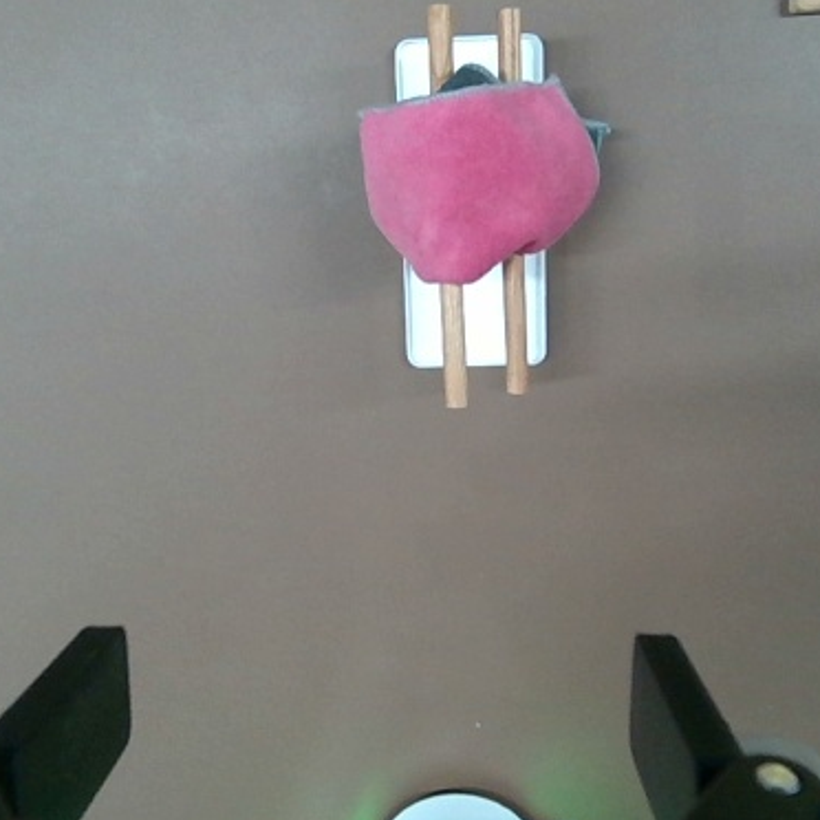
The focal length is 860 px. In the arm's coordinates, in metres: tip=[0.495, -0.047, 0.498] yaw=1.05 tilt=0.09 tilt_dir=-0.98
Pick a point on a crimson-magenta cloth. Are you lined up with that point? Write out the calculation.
Crimson-magenta cloth: at (481, 173)
Where the gripper would land: (443, 359)
Offset right in the image: about 0.024 m
Offset up in the image: about 0.112 m
Image right, in the arm's axes = (cos(yaw), sin(yaw)) = (cos(1.05), sin(1.05)) = (0.498, 0.867)
Image up, in the arm's axes = (-sin(yaw), cos(yaw)) = (-0.867, 0.498)
Move = offset right * image right + offset up * image up = 0.024 * (0.498, 0.867) + 0.112 * (-0.867, 0.498) = (-0.085, 0.077) m
New position = tip + move = (0.495, -0.047) + (-0.085, 0.077) = (0.410, 0.030) m
Length of the move = sqrt((-0.085)^2 + 0.077^2) = 0.115 m
Lined up (within 0.02 m)? 0.115 >= 0.02, so no
